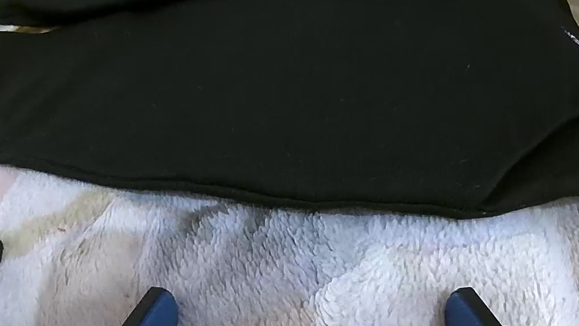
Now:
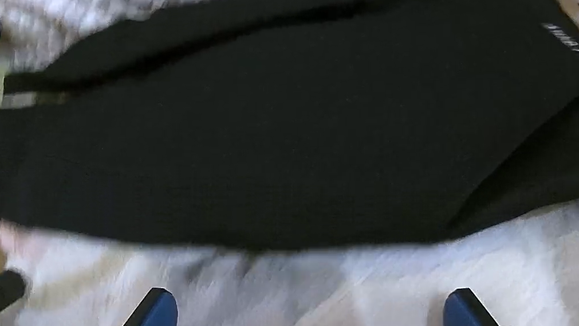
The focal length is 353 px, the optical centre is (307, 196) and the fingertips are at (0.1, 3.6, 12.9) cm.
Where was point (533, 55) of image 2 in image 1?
[556, 57]
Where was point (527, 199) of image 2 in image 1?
[548, 190]
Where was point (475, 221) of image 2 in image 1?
[502, 203]
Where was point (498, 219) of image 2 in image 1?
[522, 204]
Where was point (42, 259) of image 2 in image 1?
[6, 195]
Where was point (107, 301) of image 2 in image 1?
[81, 250]
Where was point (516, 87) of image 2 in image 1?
[541, 81]
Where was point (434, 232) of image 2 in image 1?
[469, 205]
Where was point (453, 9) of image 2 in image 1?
[478, 0]
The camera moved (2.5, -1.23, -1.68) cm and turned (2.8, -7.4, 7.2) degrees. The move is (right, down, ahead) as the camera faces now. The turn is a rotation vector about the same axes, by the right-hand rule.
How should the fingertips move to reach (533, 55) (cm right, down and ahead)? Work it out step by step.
Match in image 1: (556, 57)
Lens distortion: too large to triangulate
Depth ≈ 15.6 cm
Right of the camera ≈ 12.6 cm
Down from the camera ≈ -7.8 cm
Offset = (right, down, depth) − fingertips = (12.6, -7.8, 15.6) − (0.1, 3.6, 12.9) = (12.5, -11.4, 2.7) cm
Between the fingers? no
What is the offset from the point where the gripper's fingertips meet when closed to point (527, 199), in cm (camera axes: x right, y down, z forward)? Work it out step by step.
Match in image 1: (548, 190)
Lens distortion: too large to triangulate
Depth ≈ 11.3 cm
Right of the camera ≈ 8.2 cm
Down from the camera ≈ 0.1 cm
Offset = (right, down, depth) − fingertips = (8.2, 0.1, 11.3) − (0.1, 3.6, 12.9) = (8.1, -3.5, -1.6) cm
Between the fingers? no
